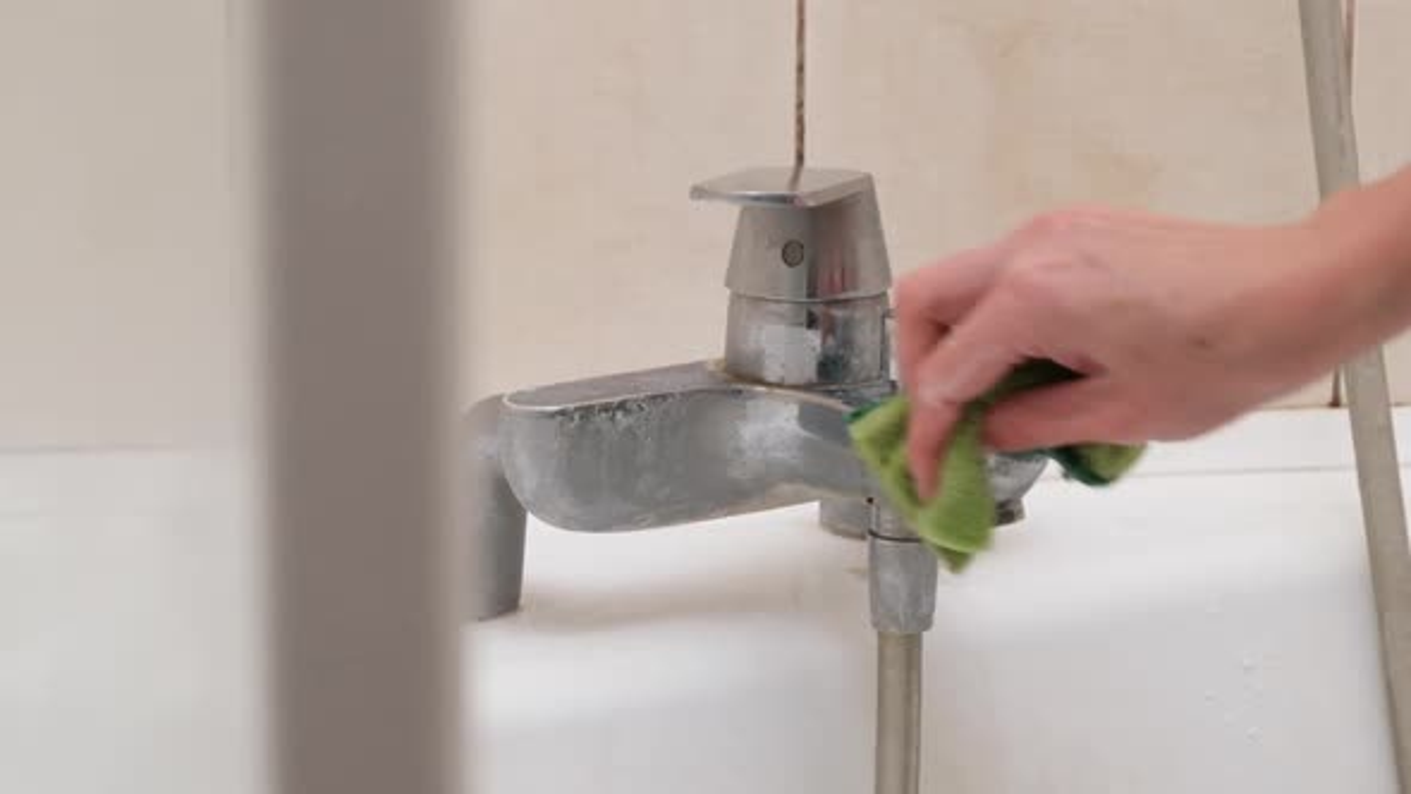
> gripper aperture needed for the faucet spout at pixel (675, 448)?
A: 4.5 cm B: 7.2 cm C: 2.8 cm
A
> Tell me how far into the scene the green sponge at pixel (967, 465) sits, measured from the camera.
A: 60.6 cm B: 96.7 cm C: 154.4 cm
A
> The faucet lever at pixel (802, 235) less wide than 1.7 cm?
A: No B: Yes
A
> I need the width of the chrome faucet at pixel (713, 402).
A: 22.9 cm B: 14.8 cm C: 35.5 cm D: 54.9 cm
B
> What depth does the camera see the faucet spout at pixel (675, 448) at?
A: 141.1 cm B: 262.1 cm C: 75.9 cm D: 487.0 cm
C
